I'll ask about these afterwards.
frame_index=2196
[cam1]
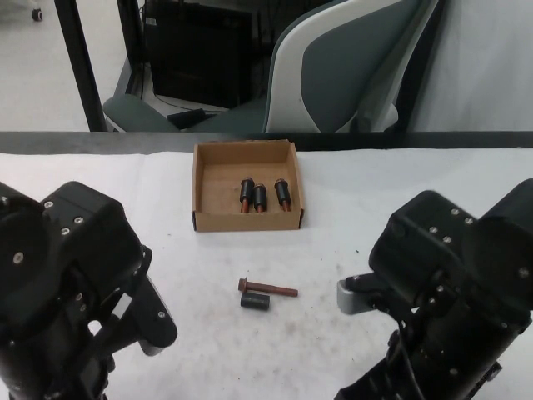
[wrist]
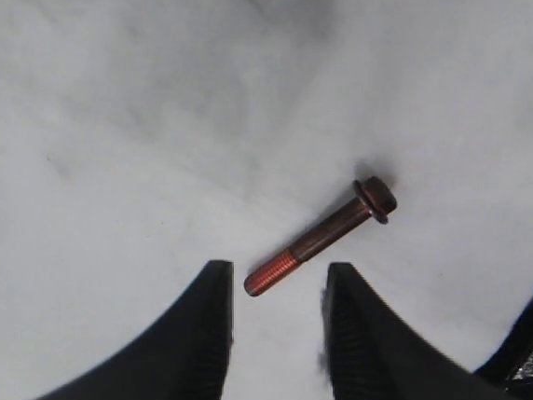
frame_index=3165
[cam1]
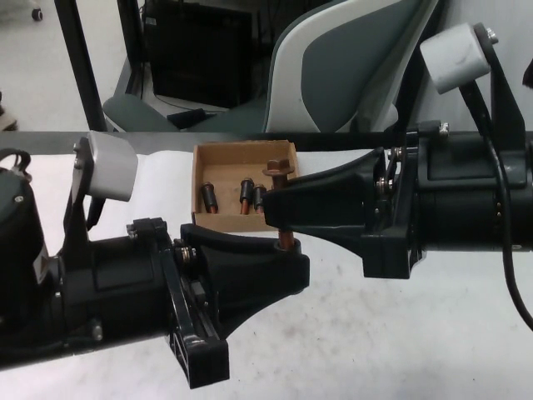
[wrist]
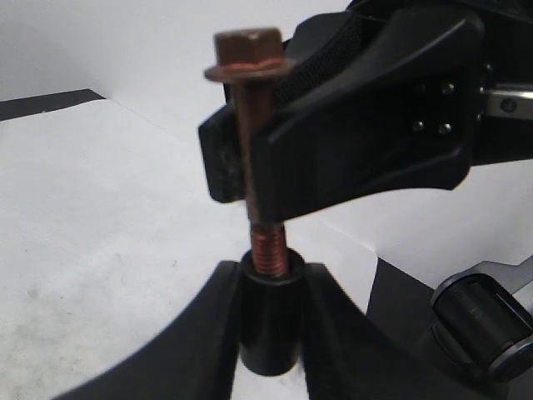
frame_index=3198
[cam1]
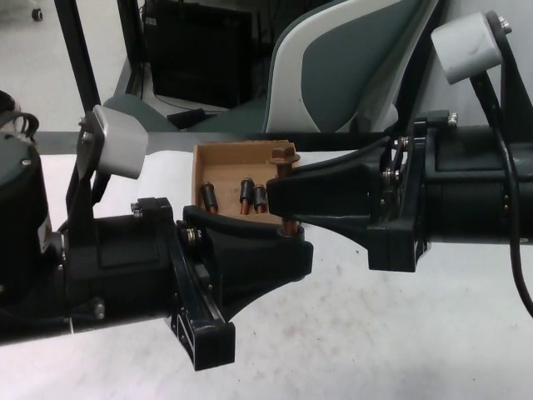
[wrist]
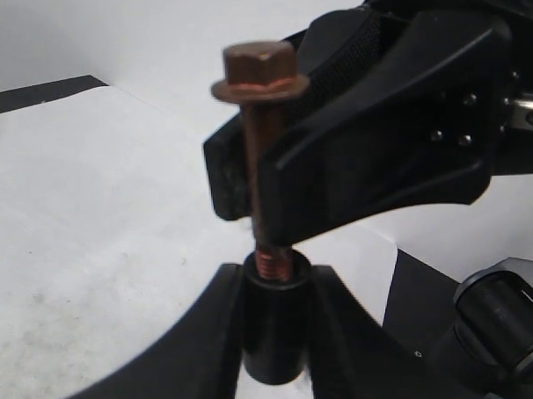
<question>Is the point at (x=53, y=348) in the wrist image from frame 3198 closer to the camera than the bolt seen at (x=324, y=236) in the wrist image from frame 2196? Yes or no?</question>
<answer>No</answer>
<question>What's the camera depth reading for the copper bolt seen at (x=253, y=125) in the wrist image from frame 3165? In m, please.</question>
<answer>~0.089 metres</answer>
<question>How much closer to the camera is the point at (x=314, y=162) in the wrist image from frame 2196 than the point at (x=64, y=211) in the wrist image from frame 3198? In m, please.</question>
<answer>0.330 metres</answer>
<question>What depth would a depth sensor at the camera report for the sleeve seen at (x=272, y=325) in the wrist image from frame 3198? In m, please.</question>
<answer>~0.108 metres</answer>
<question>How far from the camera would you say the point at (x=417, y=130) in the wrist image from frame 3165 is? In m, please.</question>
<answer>~0.127 metres</answer>
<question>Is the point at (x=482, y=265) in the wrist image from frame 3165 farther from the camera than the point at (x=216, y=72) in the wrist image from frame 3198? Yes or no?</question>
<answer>No</answer>
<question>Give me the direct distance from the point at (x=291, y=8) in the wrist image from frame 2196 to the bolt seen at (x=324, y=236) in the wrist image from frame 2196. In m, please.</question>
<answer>~0.087 metres</answer>
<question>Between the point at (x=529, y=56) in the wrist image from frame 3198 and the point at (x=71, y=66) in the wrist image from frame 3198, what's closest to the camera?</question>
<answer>The point at (x=529, y=56) in the wrist image from frame 3198</answer>
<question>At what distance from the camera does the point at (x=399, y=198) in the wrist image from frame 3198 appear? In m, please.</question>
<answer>~0.118 metres</answer>
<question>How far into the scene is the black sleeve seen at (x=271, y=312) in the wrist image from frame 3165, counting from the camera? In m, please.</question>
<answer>~0.105 metres</answer>
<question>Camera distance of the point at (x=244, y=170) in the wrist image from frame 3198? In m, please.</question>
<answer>~0.104 metres</answer>
